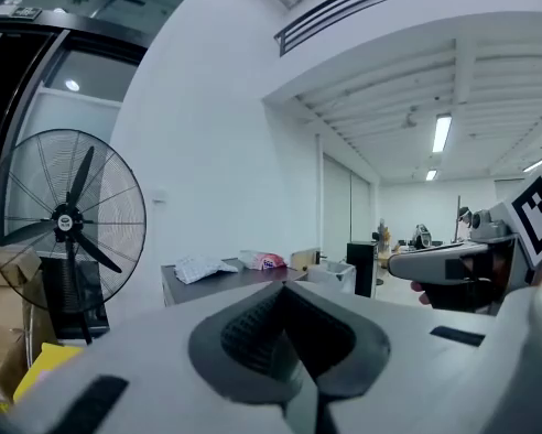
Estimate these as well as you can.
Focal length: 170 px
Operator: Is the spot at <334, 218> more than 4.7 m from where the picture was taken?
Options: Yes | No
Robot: No
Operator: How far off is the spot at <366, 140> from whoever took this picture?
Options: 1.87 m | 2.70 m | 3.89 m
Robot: 2.70 m
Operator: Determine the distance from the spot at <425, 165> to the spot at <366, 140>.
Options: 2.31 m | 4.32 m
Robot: 2.31 m
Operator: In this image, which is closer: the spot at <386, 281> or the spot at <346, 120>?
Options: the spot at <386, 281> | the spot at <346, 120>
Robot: the spot at <346, 120>
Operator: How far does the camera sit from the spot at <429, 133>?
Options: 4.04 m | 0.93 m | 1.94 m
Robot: 1.94 m
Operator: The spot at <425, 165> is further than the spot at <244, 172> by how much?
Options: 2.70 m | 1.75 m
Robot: 1.75 m
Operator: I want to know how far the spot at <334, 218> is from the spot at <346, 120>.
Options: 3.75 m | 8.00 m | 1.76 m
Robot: 1.76 m
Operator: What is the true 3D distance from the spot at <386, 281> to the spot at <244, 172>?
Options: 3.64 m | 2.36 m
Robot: 3.64 m
